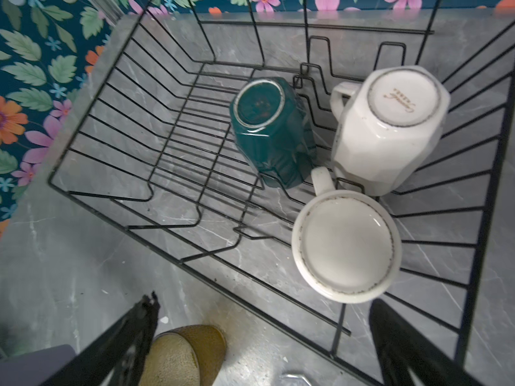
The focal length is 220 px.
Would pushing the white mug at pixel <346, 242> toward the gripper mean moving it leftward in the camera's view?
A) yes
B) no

A

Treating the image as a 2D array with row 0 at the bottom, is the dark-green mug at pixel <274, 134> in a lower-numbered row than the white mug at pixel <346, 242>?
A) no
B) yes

A

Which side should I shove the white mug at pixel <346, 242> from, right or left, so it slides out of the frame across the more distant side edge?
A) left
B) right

B

